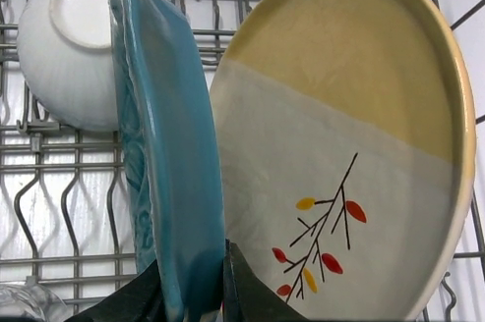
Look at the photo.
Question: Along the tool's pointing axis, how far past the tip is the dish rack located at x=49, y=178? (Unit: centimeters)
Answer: Around 12 centimeters forward.

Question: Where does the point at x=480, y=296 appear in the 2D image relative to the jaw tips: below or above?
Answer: The point at x=480, y=296 appears below the jaw tips in the 2D image.

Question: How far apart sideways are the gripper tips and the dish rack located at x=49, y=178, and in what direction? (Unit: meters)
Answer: Around 0.12 meters to the left.

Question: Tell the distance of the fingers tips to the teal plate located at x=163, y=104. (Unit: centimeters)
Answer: About 7 centimeters straight-line.

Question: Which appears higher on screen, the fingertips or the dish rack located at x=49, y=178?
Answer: In the picture, the dish rack located at x=49, y=178 appears higher than the fingertips.

